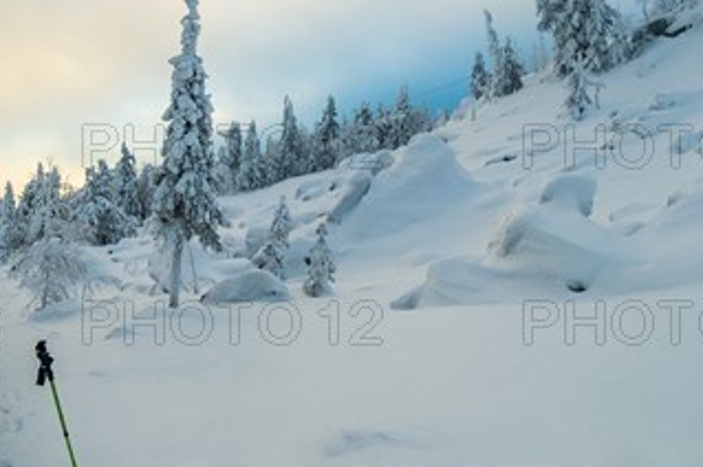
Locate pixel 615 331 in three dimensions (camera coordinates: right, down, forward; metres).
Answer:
(4.01, 1.48, 9.20)

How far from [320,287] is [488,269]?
486 inches

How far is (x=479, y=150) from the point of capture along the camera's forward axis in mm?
48540

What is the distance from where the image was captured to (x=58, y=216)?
2841cm

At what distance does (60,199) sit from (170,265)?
744 centimetres

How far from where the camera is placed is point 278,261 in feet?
111

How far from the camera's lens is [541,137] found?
44.9m

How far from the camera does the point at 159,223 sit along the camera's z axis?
25707 mm

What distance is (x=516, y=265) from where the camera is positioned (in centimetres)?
1515

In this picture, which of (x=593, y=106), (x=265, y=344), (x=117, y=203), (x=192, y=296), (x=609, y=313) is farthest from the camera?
(x=117, y=203)

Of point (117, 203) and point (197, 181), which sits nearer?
point (197, 181)

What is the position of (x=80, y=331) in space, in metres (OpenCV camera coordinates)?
(-9.79, 3.49, 19.52)

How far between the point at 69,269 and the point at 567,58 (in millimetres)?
49612

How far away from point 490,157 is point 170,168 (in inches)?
1107

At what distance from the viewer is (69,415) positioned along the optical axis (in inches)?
331

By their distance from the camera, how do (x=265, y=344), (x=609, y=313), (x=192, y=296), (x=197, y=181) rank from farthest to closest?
(x=192, y=296) → (x=197, y=181) → (x=265, y=344) → (x=609, y=313)

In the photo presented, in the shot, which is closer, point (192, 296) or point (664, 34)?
point (192, 296)

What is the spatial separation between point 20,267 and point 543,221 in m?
25.4

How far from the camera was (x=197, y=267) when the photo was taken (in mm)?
37531

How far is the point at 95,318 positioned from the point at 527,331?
1953 cm

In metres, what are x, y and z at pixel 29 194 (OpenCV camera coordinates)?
(-32.08, -3.89, 52.83)

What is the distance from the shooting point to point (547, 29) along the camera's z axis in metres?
57.9

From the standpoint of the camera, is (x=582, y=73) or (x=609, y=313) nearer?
(x=609, y=313)
